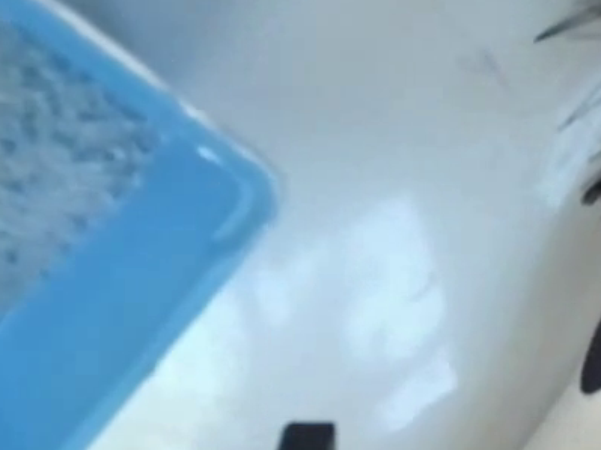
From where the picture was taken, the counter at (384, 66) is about 18.3 cm away.
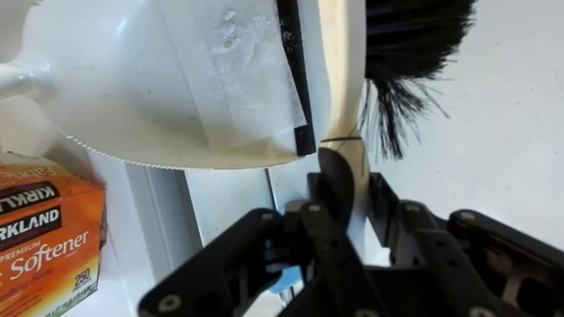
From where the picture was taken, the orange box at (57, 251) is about 30.1 cm away.
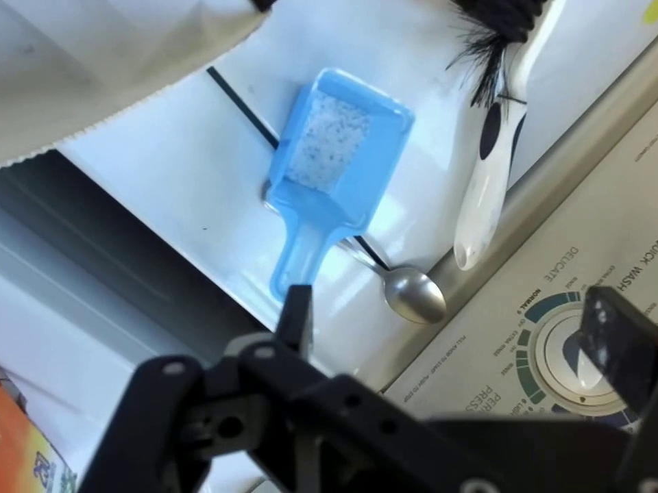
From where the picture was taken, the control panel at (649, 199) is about 35.3 cm away.
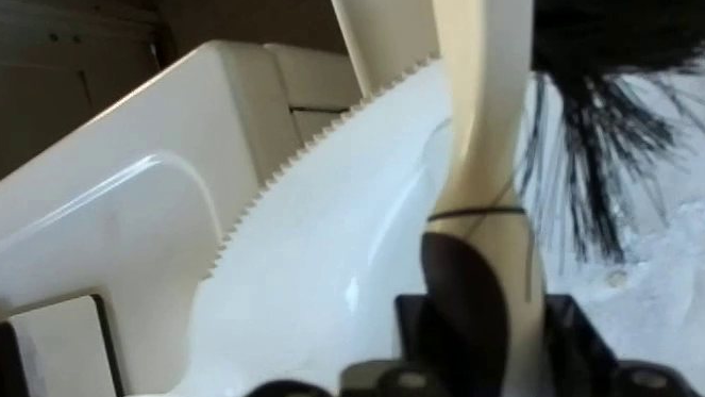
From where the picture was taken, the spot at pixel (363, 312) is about 31.9 cm away.
